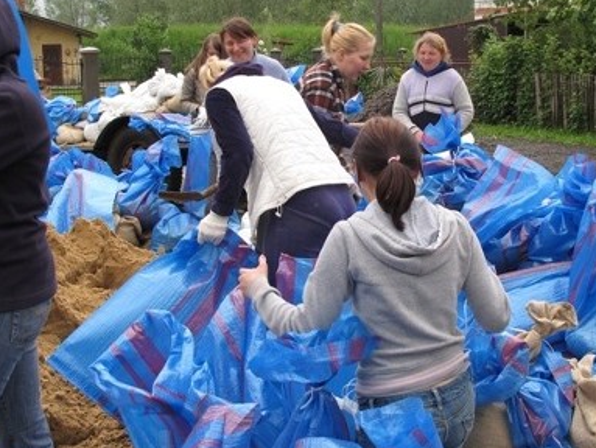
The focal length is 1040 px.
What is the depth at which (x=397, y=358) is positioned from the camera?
8.30 ft

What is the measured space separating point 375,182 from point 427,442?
63 centimetres

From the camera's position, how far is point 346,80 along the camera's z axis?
17.2ft

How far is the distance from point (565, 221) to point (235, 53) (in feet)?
5.85

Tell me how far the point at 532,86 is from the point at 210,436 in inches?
683

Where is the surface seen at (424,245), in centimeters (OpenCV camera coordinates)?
(30, 5, 245)

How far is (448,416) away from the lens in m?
2.56

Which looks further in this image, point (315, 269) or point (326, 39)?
point (326, 39)

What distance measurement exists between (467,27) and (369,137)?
1061 inches

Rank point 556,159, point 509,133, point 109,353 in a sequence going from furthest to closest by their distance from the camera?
point 509,133, point 556,159, point 109,353

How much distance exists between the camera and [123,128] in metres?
9.27

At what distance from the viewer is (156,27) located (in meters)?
36.1

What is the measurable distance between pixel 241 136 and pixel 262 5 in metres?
50.4

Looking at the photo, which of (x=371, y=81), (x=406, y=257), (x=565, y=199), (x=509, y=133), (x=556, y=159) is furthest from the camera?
(x=371, y=81)

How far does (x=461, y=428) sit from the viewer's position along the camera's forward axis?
2.61 metres

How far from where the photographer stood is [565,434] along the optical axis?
10.9ft

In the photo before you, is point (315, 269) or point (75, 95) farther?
point (75, 95)

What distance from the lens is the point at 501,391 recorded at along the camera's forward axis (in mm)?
3051

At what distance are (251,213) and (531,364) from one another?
1088mm

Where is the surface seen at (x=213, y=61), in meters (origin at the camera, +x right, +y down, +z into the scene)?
(-0.36, -0.70, 4.52)

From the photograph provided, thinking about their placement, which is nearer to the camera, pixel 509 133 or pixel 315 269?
pixel 315 269

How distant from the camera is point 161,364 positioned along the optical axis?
118 inches

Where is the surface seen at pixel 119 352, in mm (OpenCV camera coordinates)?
(-503, 362, 2970)
